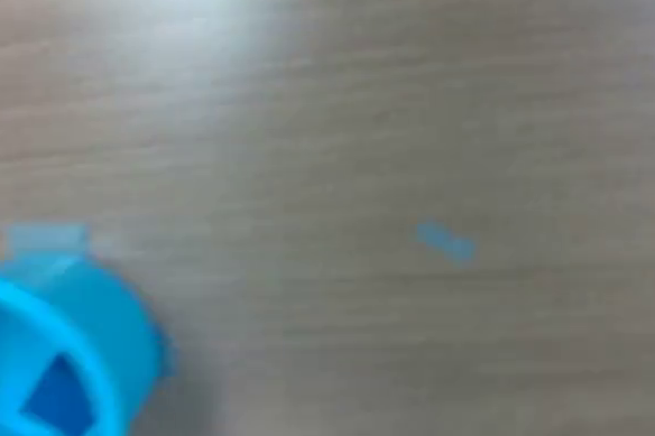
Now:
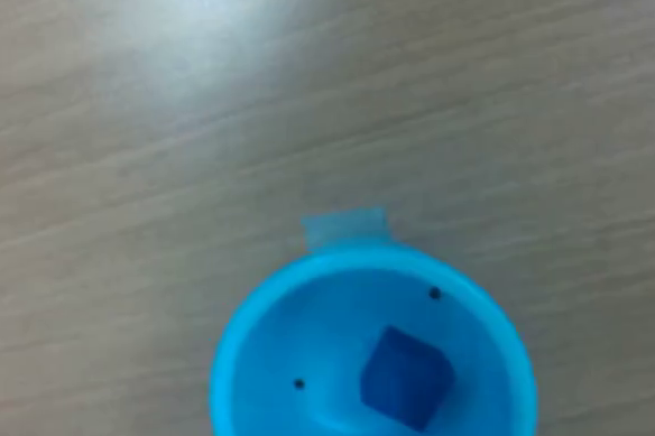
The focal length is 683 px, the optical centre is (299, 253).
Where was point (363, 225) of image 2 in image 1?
[66, 242]
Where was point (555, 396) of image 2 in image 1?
[232, 431]
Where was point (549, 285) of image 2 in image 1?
[235, 326]
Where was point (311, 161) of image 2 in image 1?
[19, 171]
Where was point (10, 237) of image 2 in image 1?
out of view
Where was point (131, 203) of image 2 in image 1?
out of view
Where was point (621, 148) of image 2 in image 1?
[311, 208]
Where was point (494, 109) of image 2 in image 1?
[197, 151]
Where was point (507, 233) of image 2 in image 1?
[201, 271]
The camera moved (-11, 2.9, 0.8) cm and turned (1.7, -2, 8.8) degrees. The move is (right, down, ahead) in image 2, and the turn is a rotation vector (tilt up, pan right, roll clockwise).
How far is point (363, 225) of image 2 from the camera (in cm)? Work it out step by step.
Same point in image 1: (66, 242)
Lens distortion: small
With the camera's turn undone = (66, 242) rotated by (-1.7, 2, -8.8) degrees = (95, 296)
Disparity in x = 95 − 363 = -268 px
Pixels from centre = 95 − 299 = -204 px
Depth = (focal length × move right − pixels from centre × move ahead) ÷ disparity = (683 × (-11) − (-204) × 0.8) ÷ (-268) = (-7513 − (-163.2)) ÷ (-268) = -7349.8 ÷ (-268) = 27.4 cm
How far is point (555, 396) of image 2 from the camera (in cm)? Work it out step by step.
Same point in image 1: (232, 431)
Lens distortion: small
With the camera's turn undone = (232, 431) rotated by (-1.7, 2, -8.8) degrees = (285, 459)
Disparity in x = 285 − 555 = -270 px
Pixels from centre = 285 − 299 = -14 px
Depth = (focal length × move right − pixels from centre × move ahead) ÷ disparity = (683 × (-11) − (-14) × 0.8) ÷ (-270) = (-7513 − (-11.2)) ÷ (-270) = -7501.8 ÷ (-270) = 27.8 cm
